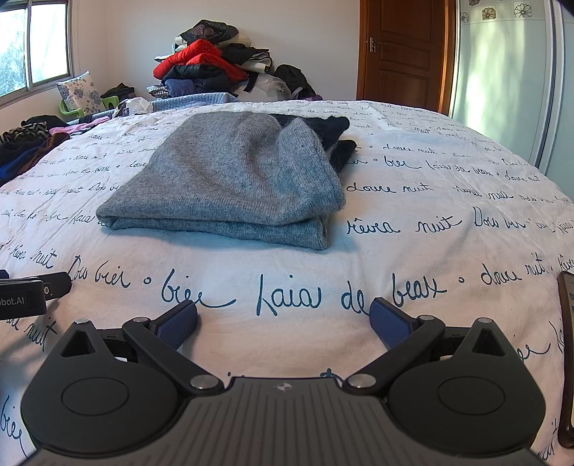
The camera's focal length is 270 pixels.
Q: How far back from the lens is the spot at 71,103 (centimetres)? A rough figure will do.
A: Approximately 151 cm.
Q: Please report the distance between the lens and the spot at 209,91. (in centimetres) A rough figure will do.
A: Approximately 159 cm.
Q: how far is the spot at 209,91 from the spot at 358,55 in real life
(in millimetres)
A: Approximately 1403 mm.
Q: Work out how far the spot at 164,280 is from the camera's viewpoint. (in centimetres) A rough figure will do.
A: Approximately 14 cm.
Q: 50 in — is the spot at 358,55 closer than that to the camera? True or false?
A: False.
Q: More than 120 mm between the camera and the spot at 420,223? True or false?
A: True.
